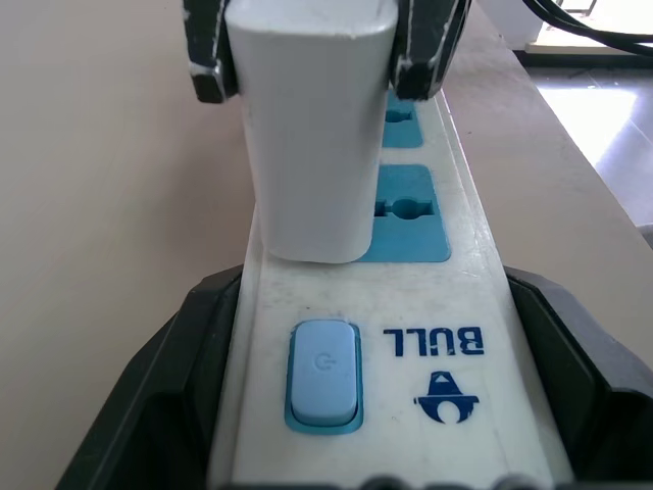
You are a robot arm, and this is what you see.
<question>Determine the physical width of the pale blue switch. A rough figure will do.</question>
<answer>12 millimeters.</answer>
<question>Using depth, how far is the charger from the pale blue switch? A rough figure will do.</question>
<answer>42 millimeters.</answer>
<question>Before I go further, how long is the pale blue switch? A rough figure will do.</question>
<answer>19 millimeters.</answer>
